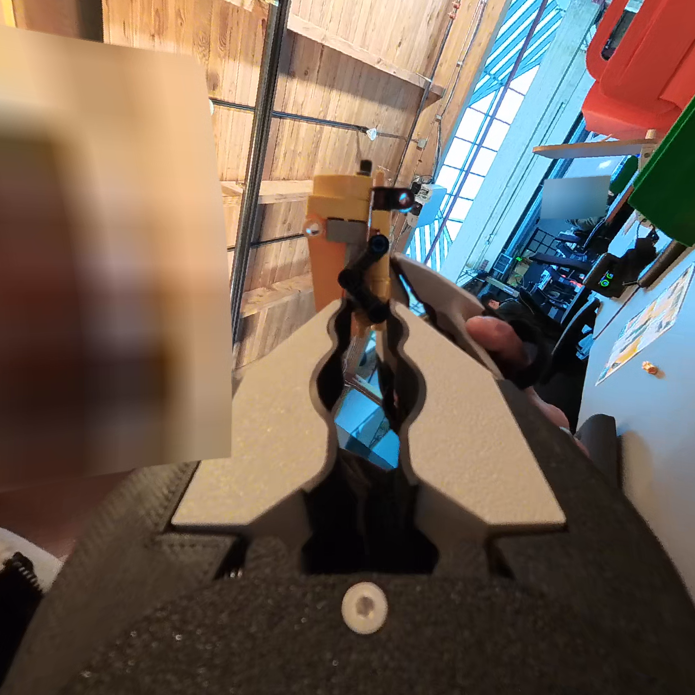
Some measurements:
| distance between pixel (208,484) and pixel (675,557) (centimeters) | 22.5 |
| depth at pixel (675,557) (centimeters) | 17.5 |
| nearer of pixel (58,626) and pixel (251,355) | pixel (58,626) |
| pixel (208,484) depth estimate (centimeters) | 7.2 |
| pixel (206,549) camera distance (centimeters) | 6.2 |
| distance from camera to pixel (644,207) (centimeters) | 36.0 |
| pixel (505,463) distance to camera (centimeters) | 7.2 |
